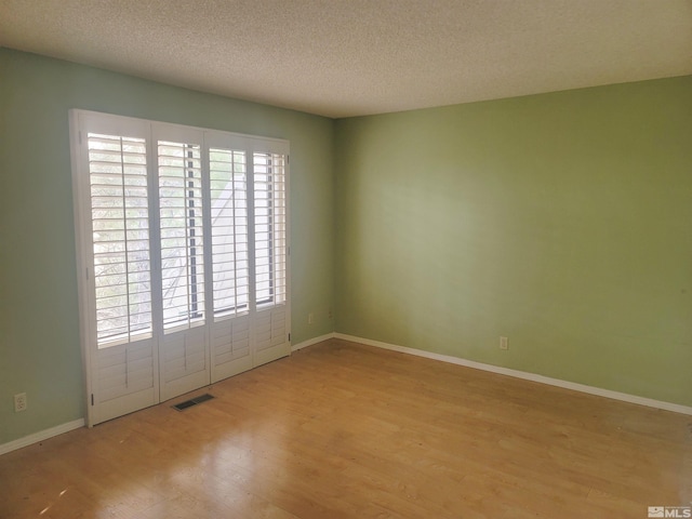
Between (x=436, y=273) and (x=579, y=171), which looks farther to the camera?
(x=436, y=273)

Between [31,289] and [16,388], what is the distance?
65 centimetres

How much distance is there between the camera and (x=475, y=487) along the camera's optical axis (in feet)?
8.43

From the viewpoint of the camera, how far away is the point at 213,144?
155 inches

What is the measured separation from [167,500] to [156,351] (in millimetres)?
1391

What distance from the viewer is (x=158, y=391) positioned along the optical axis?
3.65 meters

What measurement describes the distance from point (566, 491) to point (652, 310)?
5.99ft

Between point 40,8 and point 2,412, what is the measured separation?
240 centimetres

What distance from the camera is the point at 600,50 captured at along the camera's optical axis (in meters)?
2.84

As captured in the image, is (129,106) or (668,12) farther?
(129,106)

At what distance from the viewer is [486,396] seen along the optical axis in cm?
383

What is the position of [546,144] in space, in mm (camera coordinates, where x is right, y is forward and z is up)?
(1747, 3969, 1003)

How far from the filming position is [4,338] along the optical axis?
9.46 ft

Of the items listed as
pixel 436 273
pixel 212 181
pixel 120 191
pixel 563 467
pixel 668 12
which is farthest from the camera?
pixel 436 273

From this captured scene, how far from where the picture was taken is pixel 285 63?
313 centimetres

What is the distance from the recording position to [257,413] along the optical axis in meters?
3.50

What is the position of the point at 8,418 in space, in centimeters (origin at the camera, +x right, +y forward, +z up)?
(-216, 292, -102)

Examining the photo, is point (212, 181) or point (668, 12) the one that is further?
point (212, 181)

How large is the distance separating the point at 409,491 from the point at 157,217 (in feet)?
8.55

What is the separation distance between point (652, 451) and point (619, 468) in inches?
15.3

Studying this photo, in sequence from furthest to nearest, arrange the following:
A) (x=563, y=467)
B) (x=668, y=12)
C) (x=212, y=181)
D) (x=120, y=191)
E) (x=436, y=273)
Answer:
(x=436, y=273), (x=212, y=181), (x=120, y=191), (x=563, y=467), (x=668, y=12)

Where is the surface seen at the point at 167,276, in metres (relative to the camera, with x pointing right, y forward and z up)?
(-1.42, 3.62, -0.13)

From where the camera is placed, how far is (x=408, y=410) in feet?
11.7
